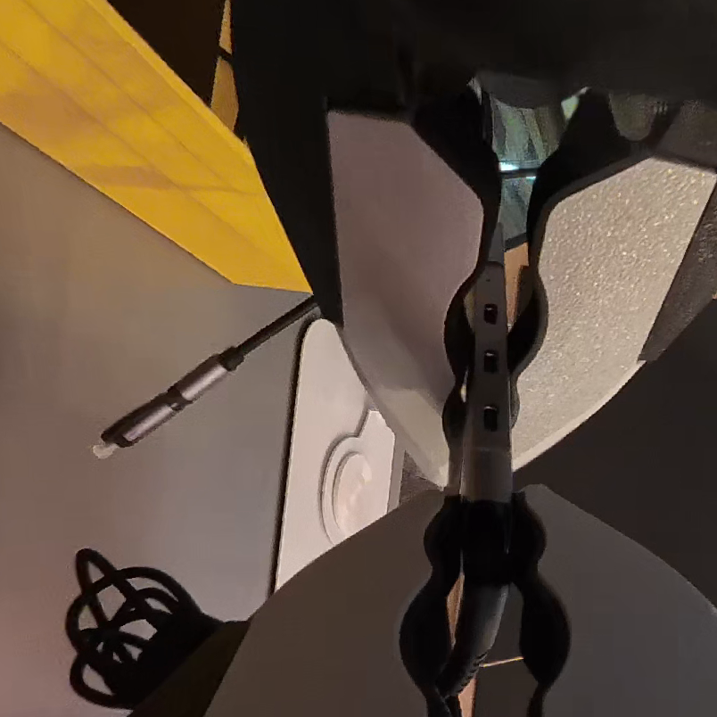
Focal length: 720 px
I need to know: is the spot at pixel (237, 160) over 40 cm from the camera?

No.

I need to know: is the spot at pixel (587, 518) over 20 cm from the camera?

No.

I need to know: is the spot at pixel (343, 234) over 7 cm from the camera?

Yes.

I need to know: is the black USB-C plug at (484, 599) over 7 cm from the camera?

Yes.

I need to know: is the spot at pixel (446, 375) over 9 cm from the camera?

Yes.

I need to know: is the spot at pixel (37, 688) over 50 cm from the camera?

No.

